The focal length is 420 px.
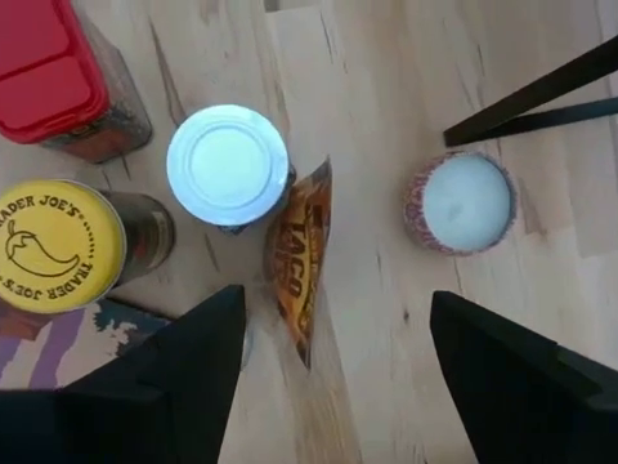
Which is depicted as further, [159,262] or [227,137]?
[159,262]

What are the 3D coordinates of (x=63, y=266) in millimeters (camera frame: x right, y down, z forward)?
(-87, 12, 145)

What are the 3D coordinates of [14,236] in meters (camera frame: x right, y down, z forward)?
(-0.103, 0.002, 0.143)

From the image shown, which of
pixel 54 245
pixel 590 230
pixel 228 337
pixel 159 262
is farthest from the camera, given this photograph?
pixel 590 230

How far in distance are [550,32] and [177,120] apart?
25.0 centimetres

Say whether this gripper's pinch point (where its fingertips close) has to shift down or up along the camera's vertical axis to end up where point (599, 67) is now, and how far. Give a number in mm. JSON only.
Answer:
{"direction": "up", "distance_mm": 76}

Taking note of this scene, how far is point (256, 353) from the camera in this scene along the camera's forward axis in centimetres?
26.3

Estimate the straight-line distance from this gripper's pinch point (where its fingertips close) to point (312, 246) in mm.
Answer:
56

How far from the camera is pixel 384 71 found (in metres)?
0.266

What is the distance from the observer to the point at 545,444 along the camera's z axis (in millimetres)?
65

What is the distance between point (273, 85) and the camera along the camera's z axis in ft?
0.850

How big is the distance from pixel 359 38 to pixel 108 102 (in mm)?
161

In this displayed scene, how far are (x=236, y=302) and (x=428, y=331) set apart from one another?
0.209m

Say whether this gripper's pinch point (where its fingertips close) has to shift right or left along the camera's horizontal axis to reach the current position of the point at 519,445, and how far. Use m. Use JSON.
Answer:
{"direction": "right", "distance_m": 0.028}

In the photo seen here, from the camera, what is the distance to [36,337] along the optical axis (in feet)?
0.791

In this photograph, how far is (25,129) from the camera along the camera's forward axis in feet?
0.555

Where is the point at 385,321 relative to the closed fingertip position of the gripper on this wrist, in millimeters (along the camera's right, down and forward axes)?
(41, 39, 162)

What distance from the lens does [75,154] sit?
21.3 cm

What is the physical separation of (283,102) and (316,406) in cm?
19.5

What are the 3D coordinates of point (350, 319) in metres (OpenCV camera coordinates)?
(0.027, 0.056, 0.269)

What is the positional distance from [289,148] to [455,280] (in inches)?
5.43

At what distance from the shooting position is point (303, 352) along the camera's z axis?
170 mm

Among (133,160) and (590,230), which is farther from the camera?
(590,230)

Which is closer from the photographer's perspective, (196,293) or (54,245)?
(54,245)

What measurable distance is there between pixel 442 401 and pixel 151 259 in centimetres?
20.7

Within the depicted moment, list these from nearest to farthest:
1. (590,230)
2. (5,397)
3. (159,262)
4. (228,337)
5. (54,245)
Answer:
(5,397) < (228,337) < (54,245) < (159,262) < (590,230)

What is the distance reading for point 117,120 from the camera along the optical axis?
0.647 ft
